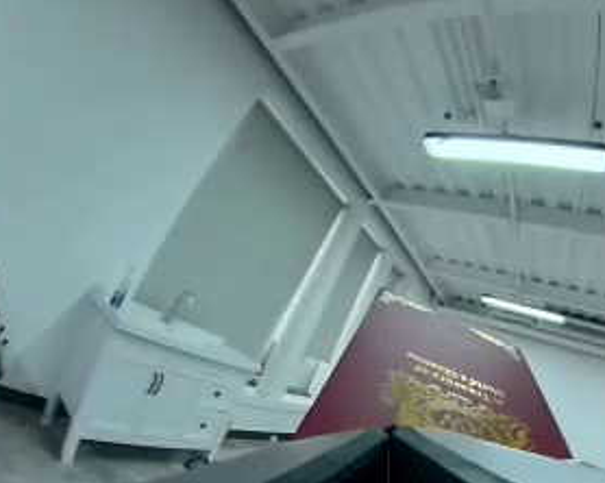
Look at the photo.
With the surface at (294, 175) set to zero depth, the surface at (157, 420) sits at -1.20 m.
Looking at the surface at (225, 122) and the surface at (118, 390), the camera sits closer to the surface at (118, 390).
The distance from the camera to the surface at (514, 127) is 1.90 m.
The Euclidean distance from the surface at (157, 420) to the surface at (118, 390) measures 0.32 m.
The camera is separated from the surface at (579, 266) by 2.71 m.
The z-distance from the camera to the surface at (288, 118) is 2.66 m.
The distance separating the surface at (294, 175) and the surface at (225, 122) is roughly 0.81 m.
